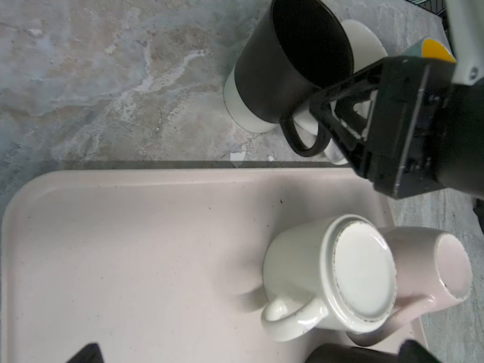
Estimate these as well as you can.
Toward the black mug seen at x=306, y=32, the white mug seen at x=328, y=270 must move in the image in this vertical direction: up.
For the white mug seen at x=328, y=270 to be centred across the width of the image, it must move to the left.
